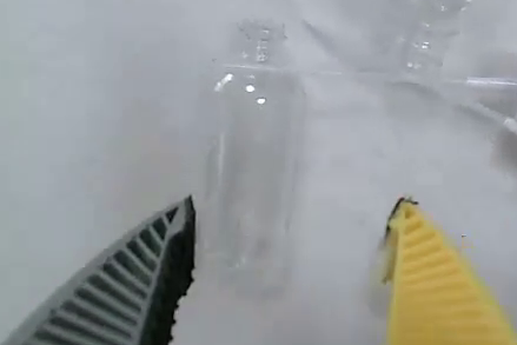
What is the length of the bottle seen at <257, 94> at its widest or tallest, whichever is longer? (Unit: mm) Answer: 135mm
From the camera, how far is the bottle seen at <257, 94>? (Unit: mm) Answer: 242mm
